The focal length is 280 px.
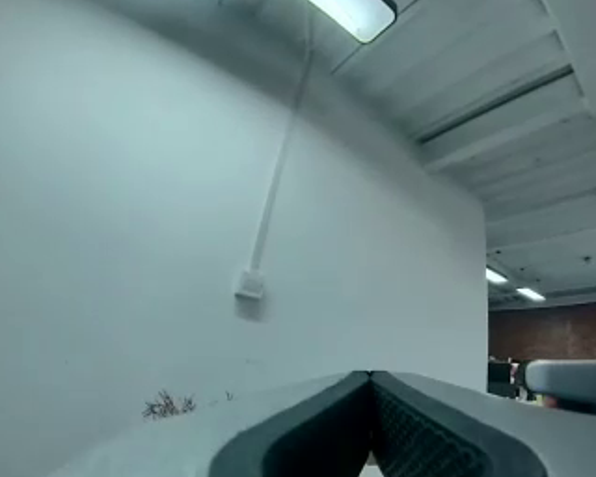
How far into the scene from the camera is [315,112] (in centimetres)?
141.8

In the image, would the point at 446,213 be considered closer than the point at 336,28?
No

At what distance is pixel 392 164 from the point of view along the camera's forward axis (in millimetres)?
1675

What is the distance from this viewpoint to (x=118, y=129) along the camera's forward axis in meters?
0.922

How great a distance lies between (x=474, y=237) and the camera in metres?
2.103

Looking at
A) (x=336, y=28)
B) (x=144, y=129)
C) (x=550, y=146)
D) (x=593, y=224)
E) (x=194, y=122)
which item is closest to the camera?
(x=144, y=129)

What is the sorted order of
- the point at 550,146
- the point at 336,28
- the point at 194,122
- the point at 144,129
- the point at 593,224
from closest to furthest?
the point at 144,129, the point at 194,122, the point at 336,28, the point at 550,146, the point at 593,224

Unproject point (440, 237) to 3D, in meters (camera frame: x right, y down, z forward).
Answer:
(0.997, -0.005, 1.807)

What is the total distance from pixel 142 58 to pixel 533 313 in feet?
23.652

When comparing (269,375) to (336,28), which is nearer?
(269,375)

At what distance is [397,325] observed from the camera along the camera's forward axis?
1.413 m

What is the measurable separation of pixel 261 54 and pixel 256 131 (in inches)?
18.41

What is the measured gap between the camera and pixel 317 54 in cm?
145.7

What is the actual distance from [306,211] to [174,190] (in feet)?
1.807

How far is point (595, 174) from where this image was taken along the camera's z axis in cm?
153.3

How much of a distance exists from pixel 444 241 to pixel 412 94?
104.3 cm

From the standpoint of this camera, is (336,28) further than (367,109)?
No

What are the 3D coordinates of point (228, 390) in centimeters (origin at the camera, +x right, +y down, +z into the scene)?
(-26.1, 52.6, 93.9)

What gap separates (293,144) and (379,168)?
586 millimetres

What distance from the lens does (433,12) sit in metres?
1.010

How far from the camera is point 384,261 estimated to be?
1457 millimetres

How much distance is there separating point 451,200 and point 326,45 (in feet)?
4.849

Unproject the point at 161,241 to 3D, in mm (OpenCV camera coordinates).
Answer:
(-460, 10, 942)
